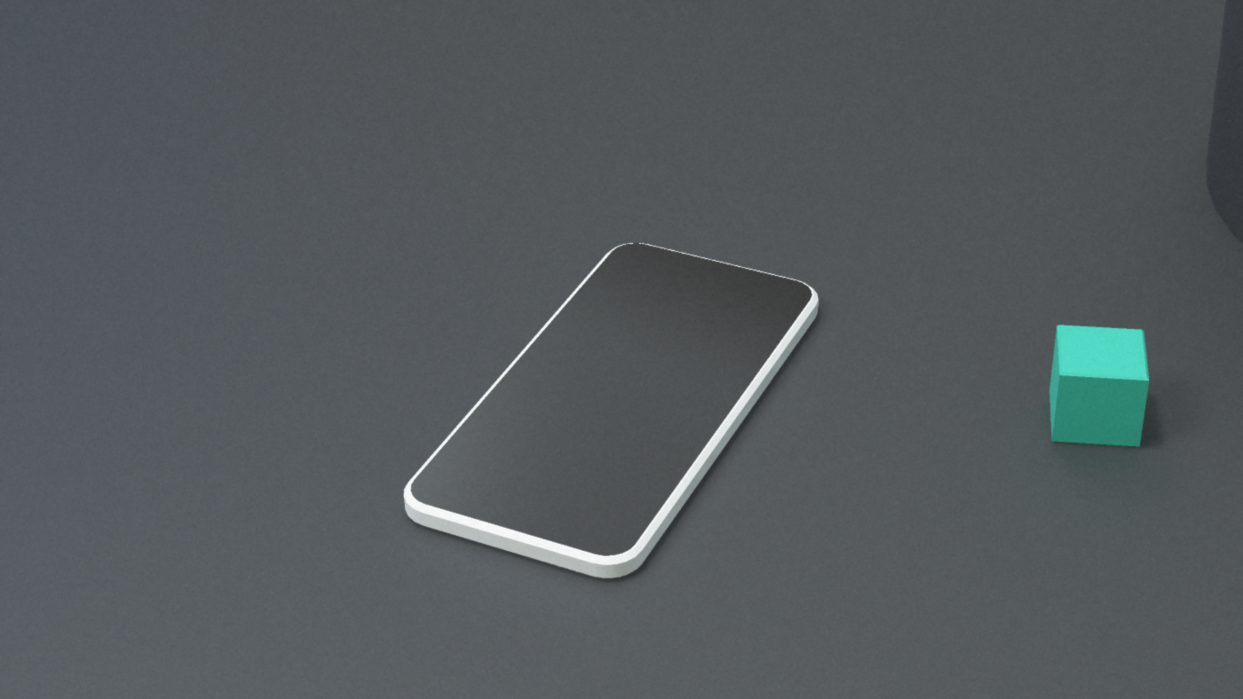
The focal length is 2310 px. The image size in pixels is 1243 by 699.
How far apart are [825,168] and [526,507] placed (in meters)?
0.230

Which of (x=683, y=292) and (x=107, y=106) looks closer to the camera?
(x=683, y=292)

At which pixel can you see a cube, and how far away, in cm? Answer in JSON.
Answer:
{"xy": [1098, 386], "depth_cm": 69.6}

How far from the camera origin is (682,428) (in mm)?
706

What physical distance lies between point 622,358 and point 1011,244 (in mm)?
156

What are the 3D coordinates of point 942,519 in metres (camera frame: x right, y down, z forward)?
(0.095, 0.050, 0.681)

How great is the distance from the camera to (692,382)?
72.5 cm

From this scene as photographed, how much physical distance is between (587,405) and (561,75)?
0.230 meters

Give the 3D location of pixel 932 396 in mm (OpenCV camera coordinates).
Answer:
(99, 15, 731)

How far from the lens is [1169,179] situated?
0.837 meters

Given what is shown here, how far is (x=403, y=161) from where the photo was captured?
0.857 meters

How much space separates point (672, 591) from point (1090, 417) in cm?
14.5

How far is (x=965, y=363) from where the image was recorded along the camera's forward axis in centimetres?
74.6

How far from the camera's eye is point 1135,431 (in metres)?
0.704

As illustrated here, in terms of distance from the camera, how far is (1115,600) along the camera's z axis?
25.62 inches

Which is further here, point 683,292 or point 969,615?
point 683,292

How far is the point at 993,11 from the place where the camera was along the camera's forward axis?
3.113 feet

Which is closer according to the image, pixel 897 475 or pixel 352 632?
pixel 352 632
